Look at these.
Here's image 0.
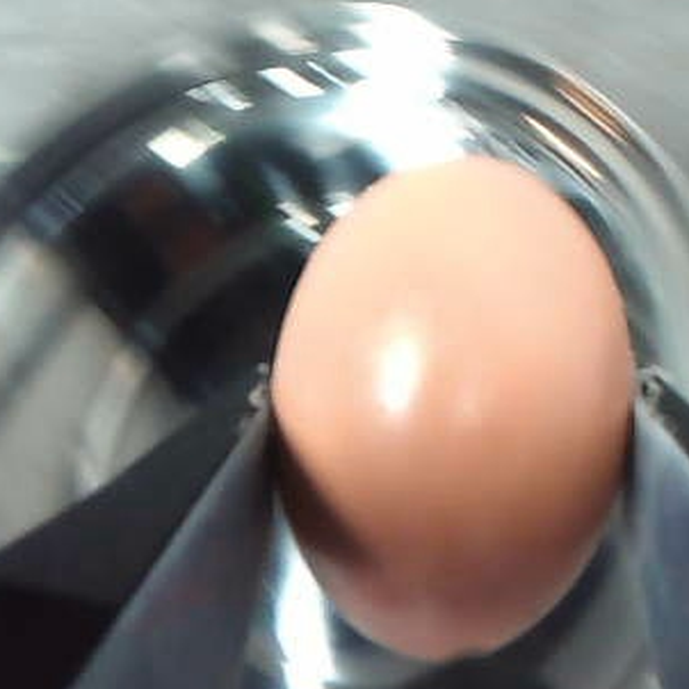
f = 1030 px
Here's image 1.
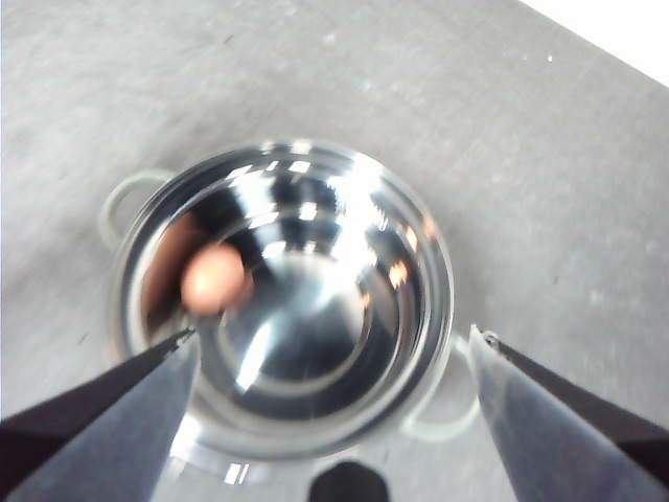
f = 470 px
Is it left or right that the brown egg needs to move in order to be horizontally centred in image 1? Right
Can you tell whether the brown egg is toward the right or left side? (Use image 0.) Right
